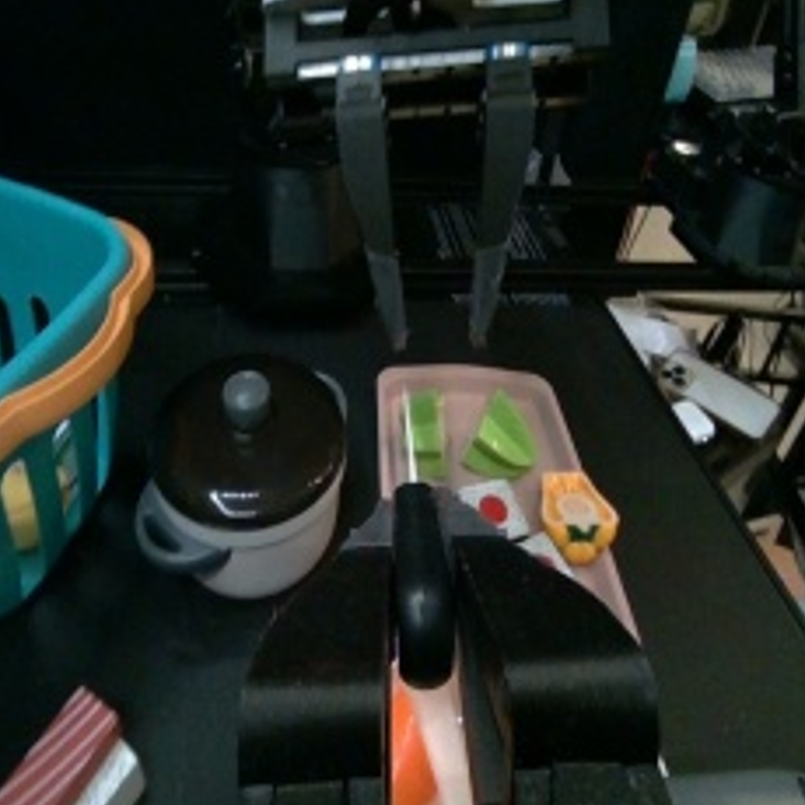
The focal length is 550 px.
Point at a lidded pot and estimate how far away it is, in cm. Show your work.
Position in the image: (250, 481)
Edges: (152, 454), (336, 495)
Span in pixels = √((336 - 152)² + (495 - 454)²) = 189 px
Physical span ≈ 9.5 cm
Depth = focal length × physical span / span in pixels = 550 × 9.5 / 189 = 27.6 cm
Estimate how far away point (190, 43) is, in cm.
55.8
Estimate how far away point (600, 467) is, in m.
0.40
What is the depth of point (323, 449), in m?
0.29
